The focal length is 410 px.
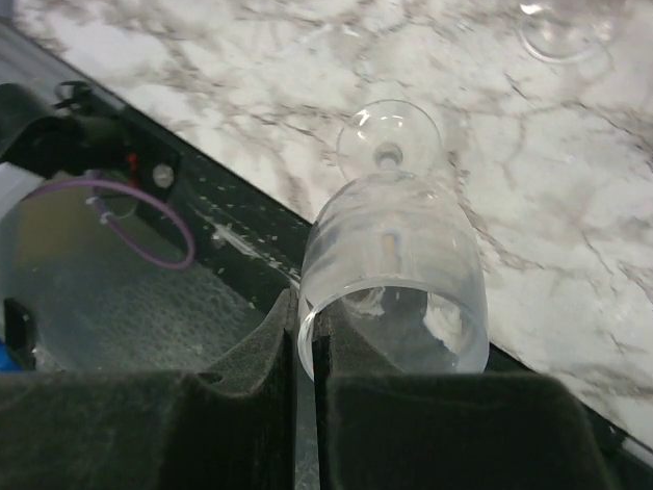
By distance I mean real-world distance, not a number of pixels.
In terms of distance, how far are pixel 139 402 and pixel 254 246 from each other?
0.433 metres

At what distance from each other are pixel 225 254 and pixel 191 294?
0.285ft

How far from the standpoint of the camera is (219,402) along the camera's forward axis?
0.131 ft

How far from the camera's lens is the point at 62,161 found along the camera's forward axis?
43.4cm

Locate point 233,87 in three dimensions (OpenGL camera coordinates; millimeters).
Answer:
(-96, 163, -423)

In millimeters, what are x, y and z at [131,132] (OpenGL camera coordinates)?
(-238, 137, -499)

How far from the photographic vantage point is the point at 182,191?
0.488 meters

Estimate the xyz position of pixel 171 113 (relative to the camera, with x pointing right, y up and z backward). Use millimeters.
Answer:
(-179, 151, -471)

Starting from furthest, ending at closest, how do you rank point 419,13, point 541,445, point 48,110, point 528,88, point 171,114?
point 171,114 → point 48,110 → point 419,13 → point 528,88 → point 541,445

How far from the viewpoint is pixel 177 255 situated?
1.699ft

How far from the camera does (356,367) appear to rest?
7.9 cm

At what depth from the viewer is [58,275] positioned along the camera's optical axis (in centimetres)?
66.1

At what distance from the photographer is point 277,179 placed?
0.426 meters

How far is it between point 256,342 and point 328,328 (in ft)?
0.062

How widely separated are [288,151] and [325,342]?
1.115 feet

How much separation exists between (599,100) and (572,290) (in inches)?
5.64

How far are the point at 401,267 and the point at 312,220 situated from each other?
29.3 cm

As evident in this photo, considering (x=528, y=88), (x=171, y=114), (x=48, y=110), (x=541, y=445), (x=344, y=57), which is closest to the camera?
(x=541, y=445)

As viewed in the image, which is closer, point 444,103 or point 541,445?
point 541,445

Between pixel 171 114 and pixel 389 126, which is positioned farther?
pixel 171 114

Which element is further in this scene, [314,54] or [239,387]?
[314,54]

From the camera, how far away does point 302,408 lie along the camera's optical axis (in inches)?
1.73

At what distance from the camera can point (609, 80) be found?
28.0 centimetres
